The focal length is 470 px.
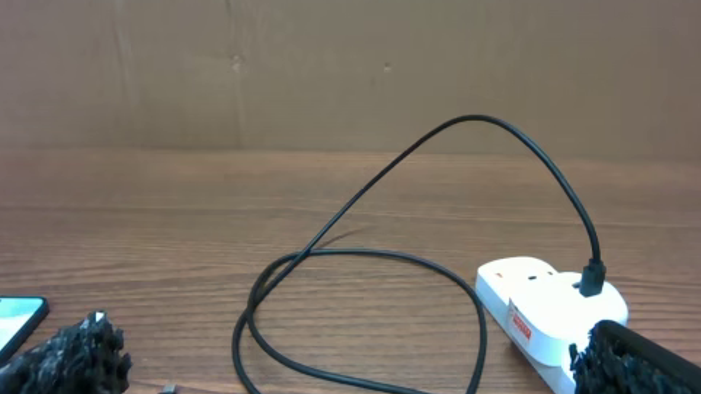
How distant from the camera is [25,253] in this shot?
1.420ft

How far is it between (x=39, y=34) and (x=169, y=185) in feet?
0.87

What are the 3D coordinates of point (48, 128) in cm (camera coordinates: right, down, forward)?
(-41.2, -9.4, 64.5)

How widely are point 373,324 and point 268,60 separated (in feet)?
1.22

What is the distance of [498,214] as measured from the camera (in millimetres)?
491

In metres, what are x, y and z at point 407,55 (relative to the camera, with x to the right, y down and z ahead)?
(0.071, -0.174, 0.572)

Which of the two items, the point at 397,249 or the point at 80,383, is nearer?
the point at 80,383

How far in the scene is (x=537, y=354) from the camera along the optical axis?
29.0 centimetres

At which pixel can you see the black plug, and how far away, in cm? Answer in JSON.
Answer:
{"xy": [594, 279], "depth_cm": 28.7}

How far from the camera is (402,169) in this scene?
58.6 cm

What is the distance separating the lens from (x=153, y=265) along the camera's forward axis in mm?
419

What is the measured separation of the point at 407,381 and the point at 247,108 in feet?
1.38

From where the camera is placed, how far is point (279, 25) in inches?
22.20

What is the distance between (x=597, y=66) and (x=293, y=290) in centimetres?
45.8

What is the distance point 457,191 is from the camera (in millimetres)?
536

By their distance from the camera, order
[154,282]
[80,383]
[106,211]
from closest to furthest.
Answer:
1. [80,383]
2. [154,282]
3. [106,211]

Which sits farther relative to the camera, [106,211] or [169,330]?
[106,211]

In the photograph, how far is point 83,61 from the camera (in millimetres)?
598
